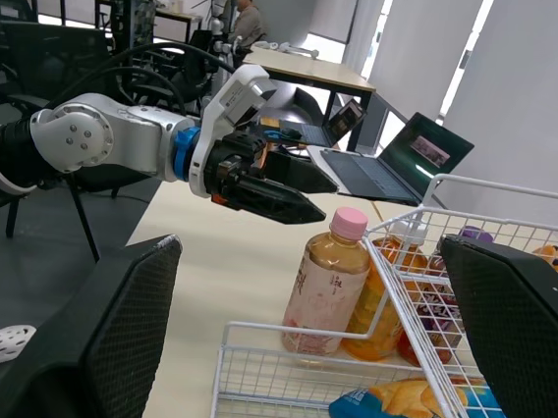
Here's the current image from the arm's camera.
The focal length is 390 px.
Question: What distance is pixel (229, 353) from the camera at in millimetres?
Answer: 374 millimetres.

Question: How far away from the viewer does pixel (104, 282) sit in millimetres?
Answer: 69 millimetres.

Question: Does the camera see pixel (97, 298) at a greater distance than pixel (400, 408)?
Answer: Nope.

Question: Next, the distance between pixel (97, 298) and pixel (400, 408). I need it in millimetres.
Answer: 255 millimetres.

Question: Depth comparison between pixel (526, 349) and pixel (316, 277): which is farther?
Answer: Pixel (316, 277).

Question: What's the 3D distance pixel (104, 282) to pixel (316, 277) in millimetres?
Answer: 287 millimetres.

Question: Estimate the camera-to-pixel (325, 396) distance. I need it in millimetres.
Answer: 341 millimetres.

